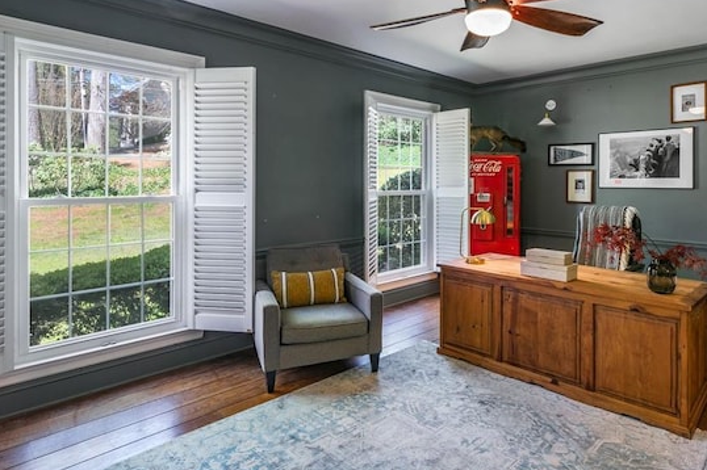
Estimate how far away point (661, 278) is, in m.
2.428
